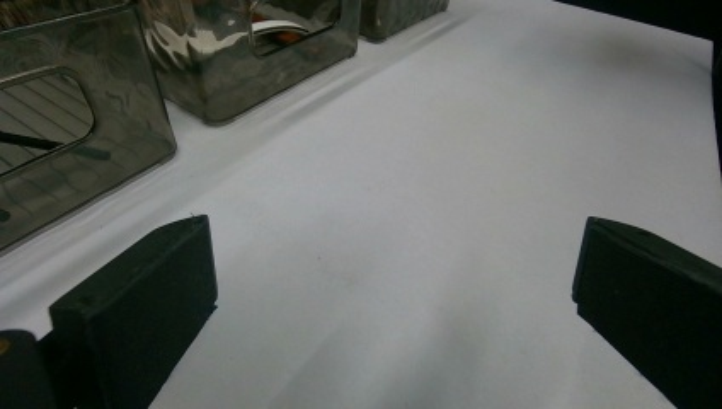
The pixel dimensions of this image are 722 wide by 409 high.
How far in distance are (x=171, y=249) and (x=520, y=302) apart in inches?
5.55

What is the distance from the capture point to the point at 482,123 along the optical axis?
0.253 metres

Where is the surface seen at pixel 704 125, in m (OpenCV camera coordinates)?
(0.263, -0.061, 0.282)

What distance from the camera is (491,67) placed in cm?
31.6

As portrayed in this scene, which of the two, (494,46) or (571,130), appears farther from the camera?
(494,46)

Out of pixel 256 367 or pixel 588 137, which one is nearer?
pixel 256 367

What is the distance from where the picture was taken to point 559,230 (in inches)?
7.52

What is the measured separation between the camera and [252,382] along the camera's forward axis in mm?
126

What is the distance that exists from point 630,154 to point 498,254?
0.148m

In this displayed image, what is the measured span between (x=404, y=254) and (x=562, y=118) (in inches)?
7.26

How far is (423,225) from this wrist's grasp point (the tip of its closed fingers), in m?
0.073

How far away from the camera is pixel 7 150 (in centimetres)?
18.0

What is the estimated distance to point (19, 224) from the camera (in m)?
0.148

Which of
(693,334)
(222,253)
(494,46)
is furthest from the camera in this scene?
(494,46)

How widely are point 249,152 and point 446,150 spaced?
11.7 cm

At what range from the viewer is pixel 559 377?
0.138 meters

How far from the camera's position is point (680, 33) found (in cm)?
43.1

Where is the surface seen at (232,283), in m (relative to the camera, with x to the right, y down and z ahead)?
(-0.052, 0.032, 0.150)

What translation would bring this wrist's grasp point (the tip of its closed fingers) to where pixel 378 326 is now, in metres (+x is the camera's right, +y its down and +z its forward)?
(-0.003, 0.040, 0.031)

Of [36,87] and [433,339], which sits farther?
[36,87]

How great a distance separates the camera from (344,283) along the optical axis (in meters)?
0.156

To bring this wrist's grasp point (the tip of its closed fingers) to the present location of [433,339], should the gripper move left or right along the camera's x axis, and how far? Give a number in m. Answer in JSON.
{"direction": "right", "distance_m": 0.018}

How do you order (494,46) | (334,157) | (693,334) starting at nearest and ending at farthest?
1. (693,334)
2. (334,157)
3. (494,46)

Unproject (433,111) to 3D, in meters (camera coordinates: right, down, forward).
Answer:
(0.050, -0.065, 0.257)

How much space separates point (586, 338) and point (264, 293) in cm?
13.3

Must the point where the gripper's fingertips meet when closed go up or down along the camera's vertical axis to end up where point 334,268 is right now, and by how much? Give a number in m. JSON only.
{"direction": "down", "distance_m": 0.020}
